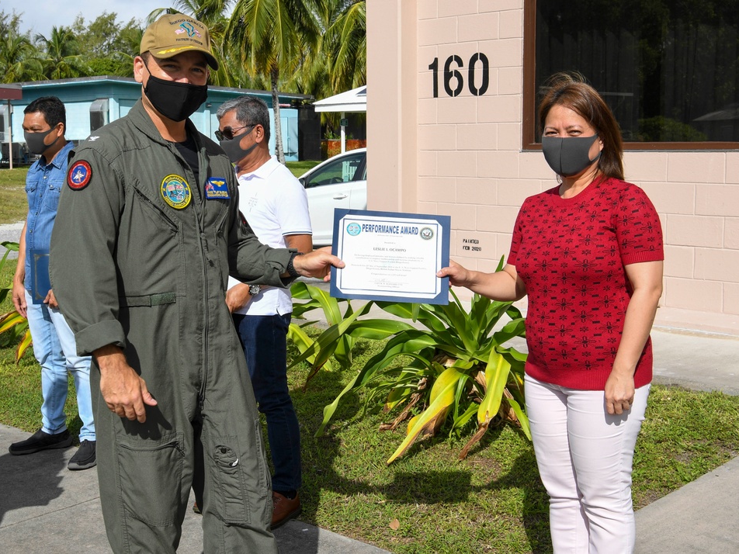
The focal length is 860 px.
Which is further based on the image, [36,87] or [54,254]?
[36,87]

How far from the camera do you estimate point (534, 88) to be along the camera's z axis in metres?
8.76

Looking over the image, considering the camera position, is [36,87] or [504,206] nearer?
[504,206]

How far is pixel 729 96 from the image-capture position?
25.8 ft

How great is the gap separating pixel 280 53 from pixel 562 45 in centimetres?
2493

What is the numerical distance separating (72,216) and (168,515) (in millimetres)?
1031

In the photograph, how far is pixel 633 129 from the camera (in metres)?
8.44

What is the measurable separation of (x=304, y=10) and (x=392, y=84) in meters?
26.9

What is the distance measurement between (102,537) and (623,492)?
249 cm

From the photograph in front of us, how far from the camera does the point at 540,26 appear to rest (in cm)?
878

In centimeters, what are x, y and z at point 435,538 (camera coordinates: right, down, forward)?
(31, 121, 399)

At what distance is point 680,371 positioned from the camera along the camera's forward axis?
250 inches

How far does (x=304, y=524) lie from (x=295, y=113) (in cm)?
4625

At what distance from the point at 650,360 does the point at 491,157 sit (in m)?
6.10

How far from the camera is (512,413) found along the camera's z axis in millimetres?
5135

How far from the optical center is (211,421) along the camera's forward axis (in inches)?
116

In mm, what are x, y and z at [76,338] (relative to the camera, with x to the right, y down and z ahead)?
(-901, 190, 2654)

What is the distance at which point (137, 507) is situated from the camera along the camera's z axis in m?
2.81

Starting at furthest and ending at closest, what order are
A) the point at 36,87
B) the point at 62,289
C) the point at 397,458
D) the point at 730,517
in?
1. the point at 36,87
2. the point at 397,458
3. the point at 730,517
4. the point at 62,289

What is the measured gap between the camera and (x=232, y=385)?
9.73 feet

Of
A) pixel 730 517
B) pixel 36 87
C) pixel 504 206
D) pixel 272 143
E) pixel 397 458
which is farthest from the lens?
pixel 272 143

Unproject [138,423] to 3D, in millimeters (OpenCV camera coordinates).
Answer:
(-746, 473, 2791)

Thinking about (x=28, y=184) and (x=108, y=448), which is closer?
(x=108, y=448)
